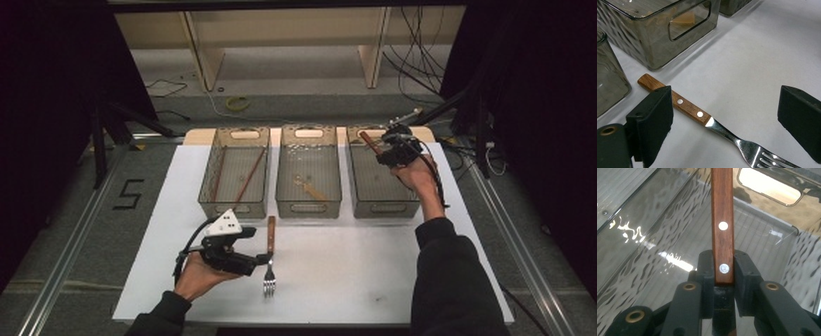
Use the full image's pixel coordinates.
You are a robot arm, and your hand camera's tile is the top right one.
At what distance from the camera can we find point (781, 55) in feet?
0.815

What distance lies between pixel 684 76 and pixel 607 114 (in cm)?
9.6

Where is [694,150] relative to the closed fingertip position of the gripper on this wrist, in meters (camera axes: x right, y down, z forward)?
(-0.027, 0.058, 0.037)

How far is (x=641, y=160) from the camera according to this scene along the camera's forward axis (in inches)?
2.72

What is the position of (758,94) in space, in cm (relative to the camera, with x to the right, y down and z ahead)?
(6.5, 1.4, 19.8)

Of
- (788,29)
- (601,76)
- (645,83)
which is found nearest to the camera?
(601,76)

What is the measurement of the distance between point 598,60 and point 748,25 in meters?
0.253

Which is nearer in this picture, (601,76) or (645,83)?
(601,76)

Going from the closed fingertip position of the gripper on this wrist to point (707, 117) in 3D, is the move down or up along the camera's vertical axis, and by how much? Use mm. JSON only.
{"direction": "down", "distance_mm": 28}

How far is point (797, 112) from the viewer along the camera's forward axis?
0.267 ft

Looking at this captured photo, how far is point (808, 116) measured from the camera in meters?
0.074

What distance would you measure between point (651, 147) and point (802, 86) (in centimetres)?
21.6

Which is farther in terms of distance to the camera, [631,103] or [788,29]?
[788,29]

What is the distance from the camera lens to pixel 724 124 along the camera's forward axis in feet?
0.555

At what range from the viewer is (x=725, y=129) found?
158 mm

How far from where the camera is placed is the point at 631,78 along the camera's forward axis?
0.194 metres

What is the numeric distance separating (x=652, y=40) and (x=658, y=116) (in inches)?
4.58

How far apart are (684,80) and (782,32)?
219 millimetres

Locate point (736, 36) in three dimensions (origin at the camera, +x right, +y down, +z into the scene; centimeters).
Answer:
(4.8, -8.3, 26.7)

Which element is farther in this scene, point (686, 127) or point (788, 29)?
point (788, 29)

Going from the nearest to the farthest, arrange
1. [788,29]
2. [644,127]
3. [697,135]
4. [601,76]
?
1. [644,127]
2. [601,76]
3. [697,135]
4. [788,29]

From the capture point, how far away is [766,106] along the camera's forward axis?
0.617 ft

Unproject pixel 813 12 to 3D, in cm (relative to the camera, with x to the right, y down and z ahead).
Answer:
(25.0, -17.3, 35.5)

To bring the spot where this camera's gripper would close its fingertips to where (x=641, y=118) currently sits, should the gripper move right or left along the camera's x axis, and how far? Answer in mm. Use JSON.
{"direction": "left", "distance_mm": 42}

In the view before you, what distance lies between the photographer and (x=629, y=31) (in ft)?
0.539

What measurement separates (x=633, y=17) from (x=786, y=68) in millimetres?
214

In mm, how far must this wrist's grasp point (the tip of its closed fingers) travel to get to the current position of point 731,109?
73
